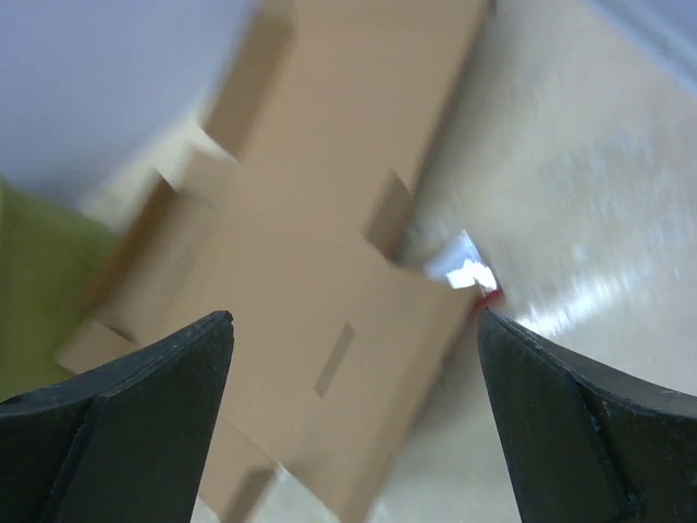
The distance between the lens and the surface at column 626, row 87 is 34.4 cm.
Between the surface at column 118, row 111 and the surface at column 303, row 186, the more distant from the lens is the surface at column 118, row 111.
Relative to the surface at column 572, row 451, the surface at column 261, row 187 is further back by 41.2 cm.
Between the surface at column 284, row 485 and the surface at column 56, row 166, the object deeper in the scene is the surface at column 56, row 166.
The distance of the surface at column 56, row 166 from the surface at column 572, row 451 is about 70.0 cm.
